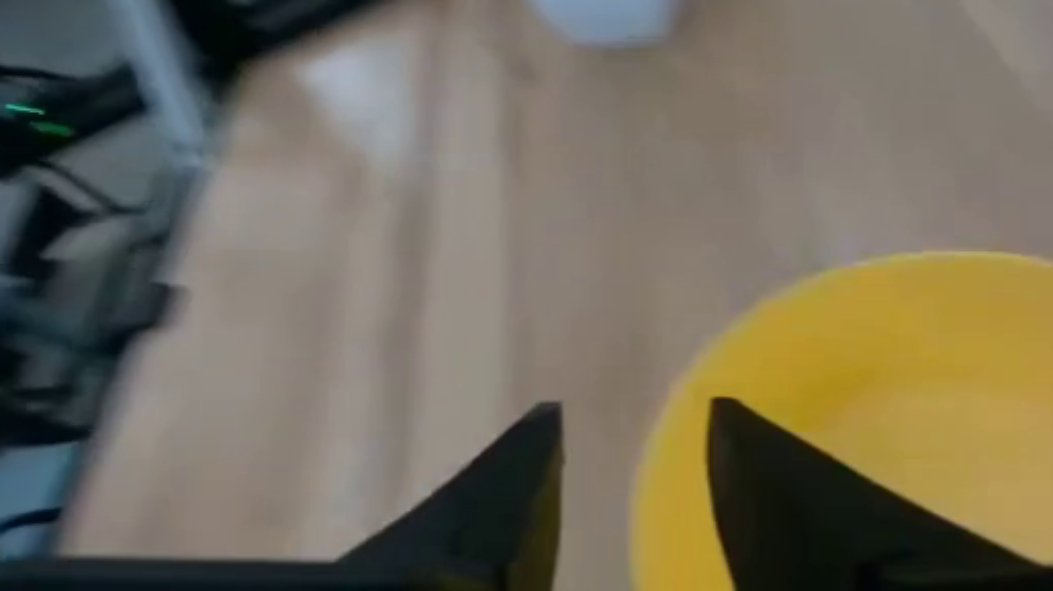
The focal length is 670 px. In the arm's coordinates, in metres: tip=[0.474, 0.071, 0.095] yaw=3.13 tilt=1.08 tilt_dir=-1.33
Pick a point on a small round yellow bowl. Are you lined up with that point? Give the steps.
Small round yellow bowl: at (996, 379)
Going straight down, the gripper lands at: (756, 579)
Offset right in the image ≈ 0.073 m
Offset up in the image ≈ 0.042 m
Image right, in the arm's axes = (cos(yaw), sin(yaw)) = (cos(3.13), sin(3.13)) = (-1.000, 0.012)
Image up, in the arm's axes = (-sin(yaw), cos(yaw)) = (-0.012, -1.000)
Move = offset right · image right + offset up · image up = 0.073 · (-1.000, 0.012) + 0.042 · (-0.012, -1.000) = (-0.074, -0.041) m
Goal = tip + move = (0.474, 0.071) + (-0.074, -0.041) = (0.400, 0.030) m
Distance to move = √((-0.074)² + (-0.041)²) = 0.085 m
Lined up (within 0.02 m)? 0.085 ≥ 0.02, so no
